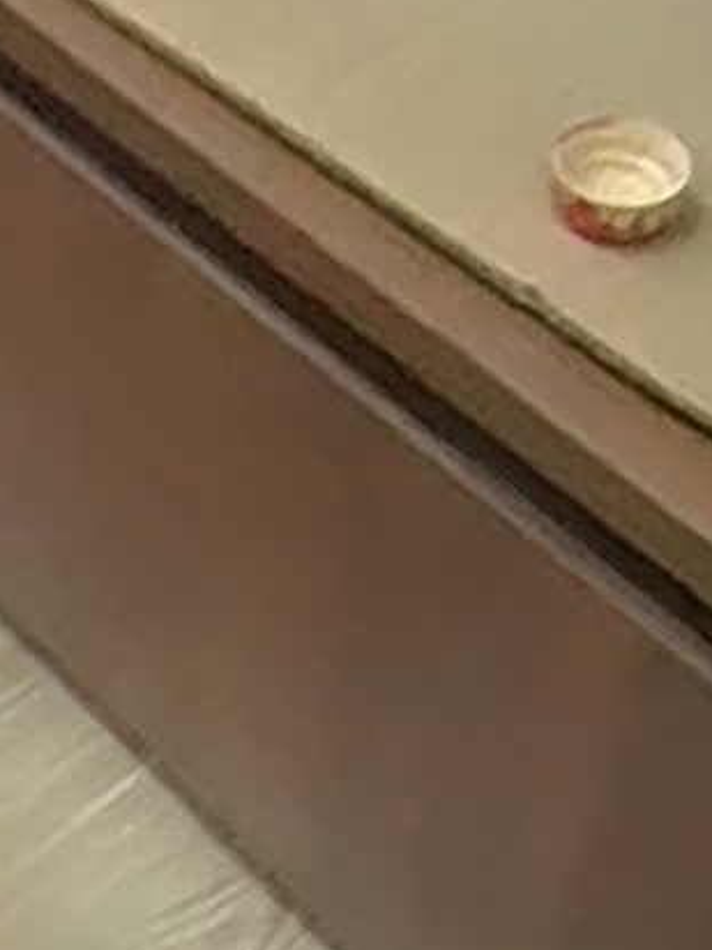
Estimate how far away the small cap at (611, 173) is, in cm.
40.1
